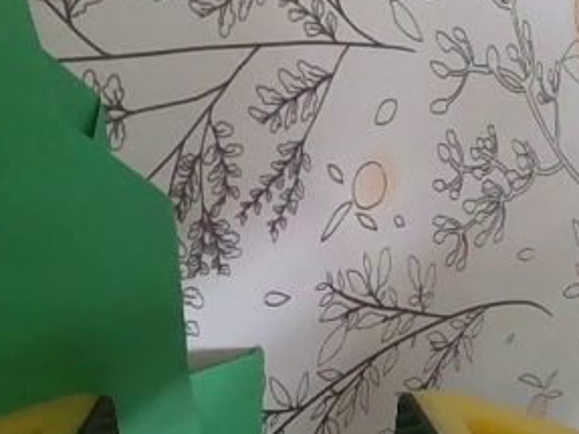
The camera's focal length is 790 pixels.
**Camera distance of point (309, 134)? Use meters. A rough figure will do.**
0.13 m

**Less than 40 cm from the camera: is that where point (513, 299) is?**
Yes

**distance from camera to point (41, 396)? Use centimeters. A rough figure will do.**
9 cm

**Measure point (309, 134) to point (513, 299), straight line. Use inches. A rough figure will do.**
3 in

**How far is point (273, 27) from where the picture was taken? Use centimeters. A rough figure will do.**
12 cm

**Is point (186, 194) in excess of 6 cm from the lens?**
Yes

